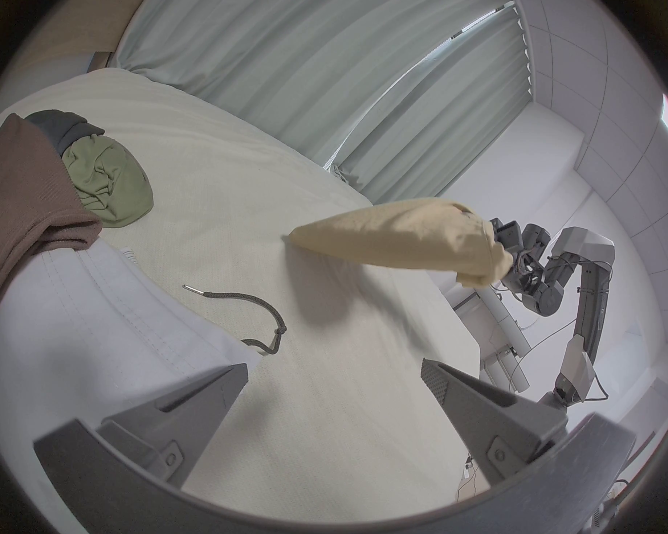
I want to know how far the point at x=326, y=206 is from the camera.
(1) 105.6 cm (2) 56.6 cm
2
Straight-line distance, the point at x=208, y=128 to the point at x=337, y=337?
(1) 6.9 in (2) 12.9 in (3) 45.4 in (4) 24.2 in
4
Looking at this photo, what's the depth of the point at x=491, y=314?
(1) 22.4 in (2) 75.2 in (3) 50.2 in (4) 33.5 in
2
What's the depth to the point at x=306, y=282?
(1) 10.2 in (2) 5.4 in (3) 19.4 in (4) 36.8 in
1
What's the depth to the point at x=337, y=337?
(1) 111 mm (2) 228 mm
2
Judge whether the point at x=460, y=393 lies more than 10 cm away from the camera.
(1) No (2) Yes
1
